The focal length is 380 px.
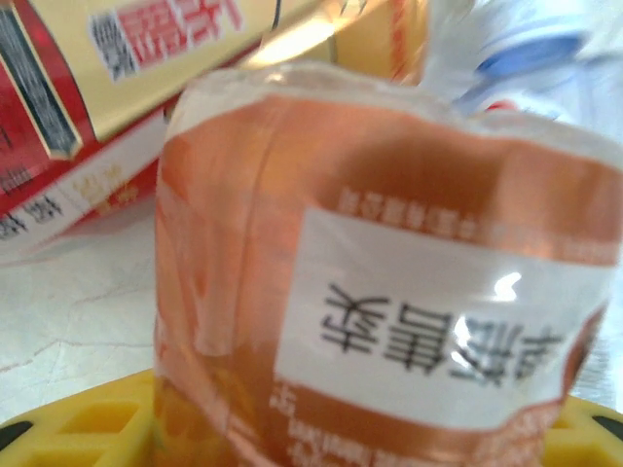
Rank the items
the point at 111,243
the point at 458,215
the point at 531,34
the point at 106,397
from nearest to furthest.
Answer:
the point at 458,215, the point at 106,397, the point at 531,34, the point at 111,243

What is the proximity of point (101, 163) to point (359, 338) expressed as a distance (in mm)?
71

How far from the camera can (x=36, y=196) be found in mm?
85

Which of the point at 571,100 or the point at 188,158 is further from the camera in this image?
the point at 571,100

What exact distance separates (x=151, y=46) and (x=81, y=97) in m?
0.02

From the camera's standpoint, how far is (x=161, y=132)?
88mm

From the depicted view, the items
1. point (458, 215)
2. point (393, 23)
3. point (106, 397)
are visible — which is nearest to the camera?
point (458, 215)

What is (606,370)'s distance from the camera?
0.17m

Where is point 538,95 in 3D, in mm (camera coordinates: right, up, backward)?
(67, 40, -109)

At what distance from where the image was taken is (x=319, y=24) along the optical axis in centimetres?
9.0

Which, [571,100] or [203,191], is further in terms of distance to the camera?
[571,100]

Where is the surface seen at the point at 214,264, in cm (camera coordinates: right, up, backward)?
(-1.3, -0.4, -5.5)

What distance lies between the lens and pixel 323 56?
0.308 feet

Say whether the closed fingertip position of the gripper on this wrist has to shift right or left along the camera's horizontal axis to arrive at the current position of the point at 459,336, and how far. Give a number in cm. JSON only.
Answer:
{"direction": "right", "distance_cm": 1.9}

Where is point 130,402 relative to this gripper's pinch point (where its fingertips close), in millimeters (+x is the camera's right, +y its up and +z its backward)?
(-33, 4, 23)

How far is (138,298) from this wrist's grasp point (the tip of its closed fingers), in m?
0.09

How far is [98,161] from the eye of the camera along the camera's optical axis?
3.38 inches

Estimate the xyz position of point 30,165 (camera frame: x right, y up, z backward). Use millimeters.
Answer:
(-60, 15, -83)

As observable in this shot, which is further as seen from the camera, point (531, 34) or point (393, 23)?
point (531, 34)

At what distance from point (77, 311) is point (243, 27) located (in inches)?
4.86

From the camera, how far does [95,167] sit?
0.283 ft

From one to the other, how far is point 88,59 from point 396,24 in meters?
0.07

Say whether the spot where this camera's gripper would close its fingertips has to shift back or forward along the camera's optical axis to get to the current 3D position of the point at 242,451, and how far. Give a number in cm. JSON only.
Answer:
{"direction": "back", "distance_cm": 3.9}

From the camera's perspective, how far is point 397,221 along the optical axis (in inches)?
1.92

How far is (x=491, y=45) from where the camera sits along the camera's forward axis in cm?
12.8

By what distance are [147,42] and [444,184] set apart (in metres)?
0.07
